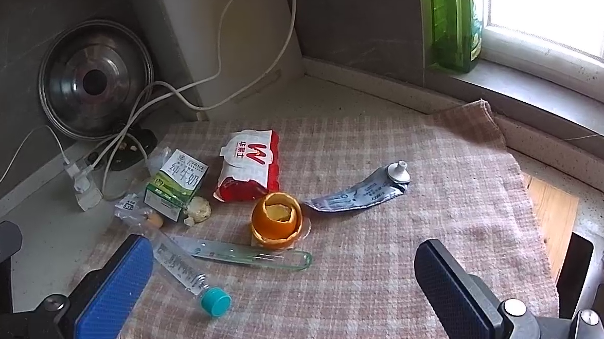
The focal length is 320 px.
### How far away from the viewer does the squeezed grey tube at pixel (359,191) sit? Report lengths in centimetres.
About 44.0 centimetres.

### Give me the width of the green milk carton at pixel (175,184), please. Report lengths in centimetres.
The green milk carton at pixel (175,184): about 7.0 centimetres.

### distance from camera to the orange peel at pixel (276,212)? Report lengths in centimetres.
Somewhere near 40.0 centimetres.

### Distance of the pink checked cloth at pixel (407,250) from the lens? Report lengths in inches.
It's about 13.2 inches away.

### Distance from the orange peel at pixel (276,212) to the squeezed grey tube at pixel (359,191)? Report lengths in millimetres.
I'd say 126 millimetres.

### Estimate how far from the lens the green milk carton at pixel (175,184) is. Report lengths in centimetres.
Estimated at 46.4 centimetres.

